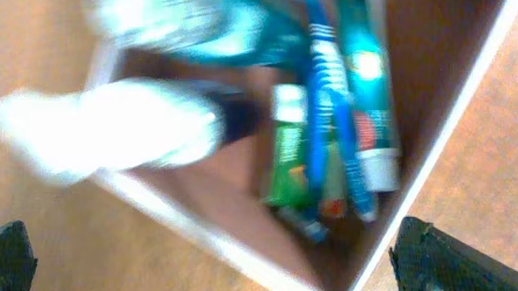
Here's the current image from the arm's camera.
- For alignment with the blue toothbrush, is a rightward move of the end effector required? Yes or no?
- yes
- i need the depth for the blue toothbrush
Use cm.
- 24.6 centimeters
